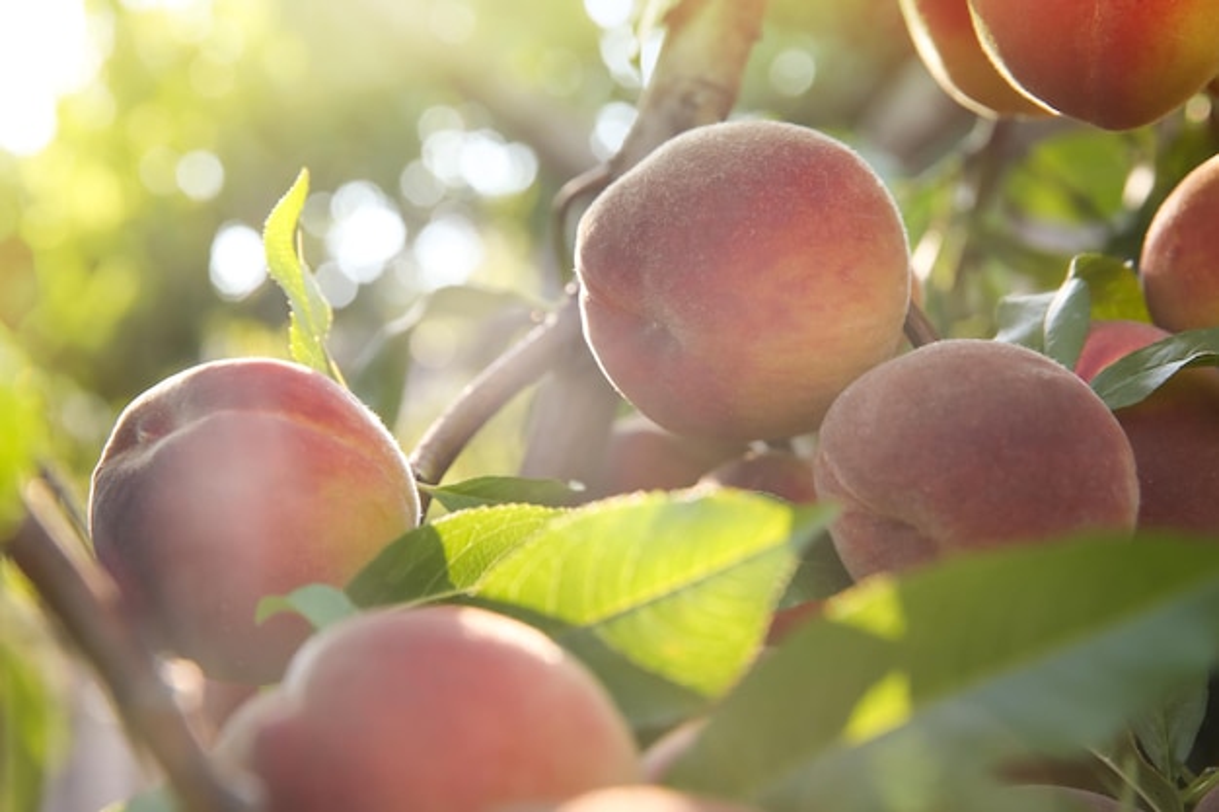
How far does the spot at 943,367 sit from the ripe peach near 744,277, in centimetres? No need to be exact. 5
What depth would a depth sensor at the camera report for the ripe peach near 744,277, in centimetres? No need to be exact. 46
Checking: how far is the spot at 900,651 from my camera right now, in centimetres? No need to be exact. 33
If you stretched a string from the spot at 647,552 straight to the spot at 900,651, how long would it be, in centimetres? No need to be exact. 5
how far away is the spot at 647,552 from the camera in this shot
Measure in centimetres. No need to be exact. 36
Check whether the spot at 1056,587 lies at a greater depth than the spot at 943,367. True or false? False.
